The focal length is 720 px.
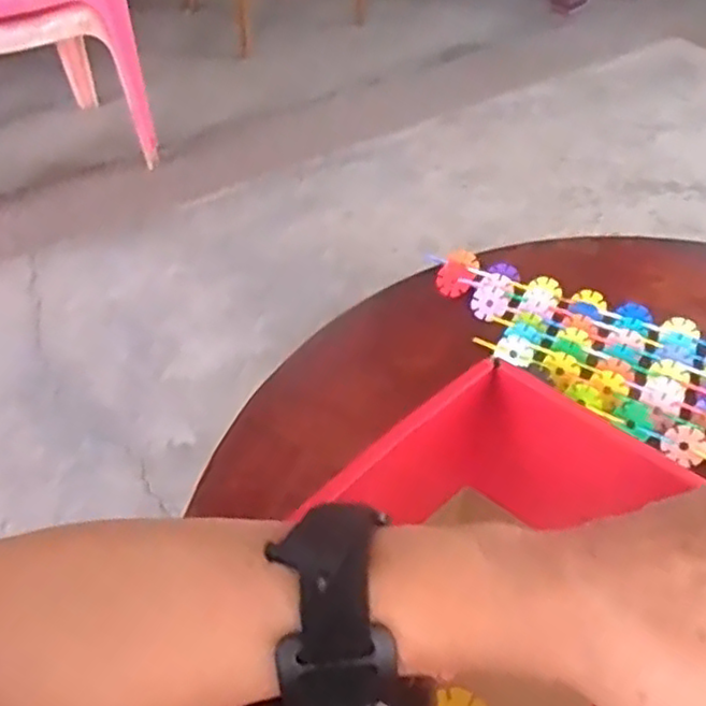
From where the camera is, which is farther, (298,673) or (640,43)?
(640,43)

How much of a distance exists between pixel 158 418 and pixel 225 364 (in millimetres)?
146

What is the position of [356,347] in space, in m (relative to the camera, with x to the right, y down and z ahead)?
(0.002, -0.005, 0.622)

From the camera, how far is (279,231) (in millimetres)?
1522

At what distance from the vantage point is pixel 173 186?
1702mm

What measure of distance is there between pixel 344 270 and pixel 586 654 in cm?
134.9

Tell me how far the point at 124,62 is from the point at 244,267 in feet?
1.683

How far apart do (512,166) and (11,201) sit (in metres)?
1.155

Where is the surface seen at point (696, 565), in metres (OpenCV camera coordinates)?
(0.095, 0.059, 0.198)

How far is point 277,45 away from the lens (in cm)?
210.7

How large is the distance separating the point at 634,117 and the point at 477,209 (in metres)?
0.517

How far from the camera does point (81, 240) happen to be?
144.1 cm

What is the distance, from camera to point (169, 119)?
2.098 m

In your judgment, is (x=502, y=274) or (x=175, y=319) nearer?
(x=502, y=274)

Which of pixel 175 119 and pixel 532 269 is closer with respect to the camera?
pixel 532 269

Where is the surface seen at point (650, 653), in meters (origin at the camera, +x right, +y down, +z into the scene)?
(0.080, 0.081, 0.192)

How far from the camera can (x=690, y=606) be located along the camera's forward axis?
0.193m

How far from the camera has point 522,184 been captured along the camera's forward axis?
1.672 metres

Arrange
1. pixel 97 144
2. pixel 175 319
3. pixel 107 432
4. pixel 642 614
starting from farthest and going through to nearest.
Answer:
pixel 97 144 > pixel 175 319 > pixel 107 432 > pixel 642 614

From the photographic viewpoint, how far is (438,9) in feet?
7.349

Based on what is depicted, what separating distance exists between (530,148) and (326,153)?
0.497 meters

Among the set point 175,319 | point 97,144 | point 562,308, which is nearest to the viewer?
point 562,308

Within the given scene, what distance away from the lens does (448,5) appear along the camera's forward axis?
7.360 feet
